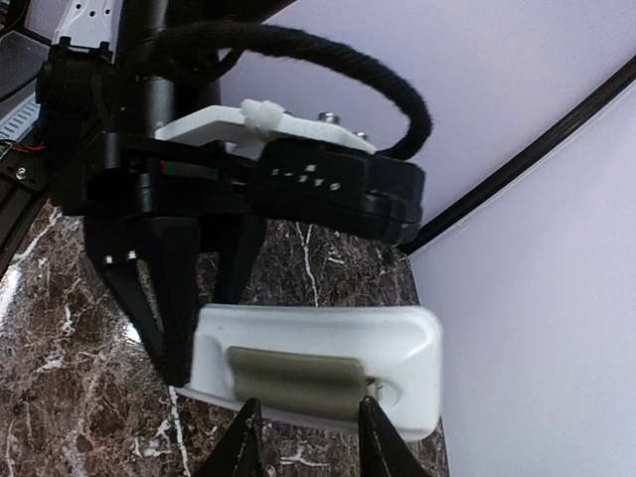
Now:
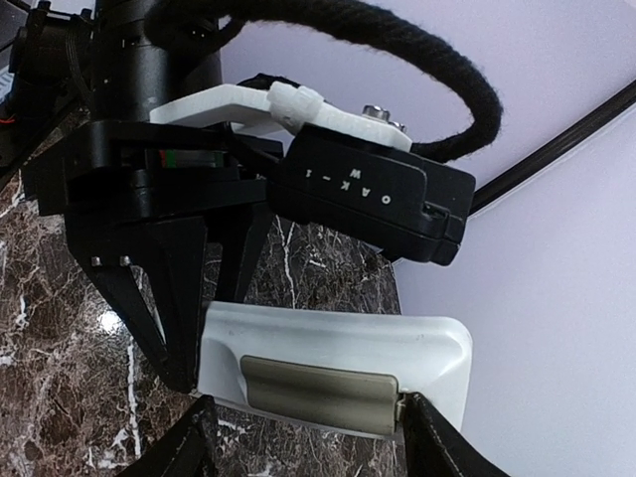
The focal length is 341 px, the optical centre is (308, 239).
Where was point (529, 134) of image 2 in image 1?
[530, 122]
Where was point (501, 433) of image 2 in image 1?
[520, 413]
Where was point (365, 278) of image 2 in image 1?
[382, 272]
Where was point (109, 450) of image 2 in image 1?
[154, 439]
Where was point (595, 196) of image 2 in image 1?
[599, 177]
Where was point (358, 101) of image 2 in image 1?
[363, 104]
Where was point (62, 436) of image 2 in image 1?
[110, 429]
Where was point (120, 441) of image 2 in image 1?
[163, 431]
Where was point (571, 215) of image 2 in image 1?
[577, 197]
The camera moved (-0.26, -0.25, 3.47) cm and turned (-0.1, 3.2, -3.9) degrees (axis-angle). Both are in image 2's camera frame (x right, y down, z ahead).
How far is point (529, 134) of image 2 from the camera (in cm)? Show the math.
Same point in image 1: (530, 122)
Lens distortion: too large to triangulate
Depth by eye ≈ 59.1 cm
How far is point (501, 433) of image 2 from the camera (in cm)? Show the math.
Same point in image 1: (520, 413)
Lens distortion: too large to triangulate
Depth by eye ≈ 44.9 cm
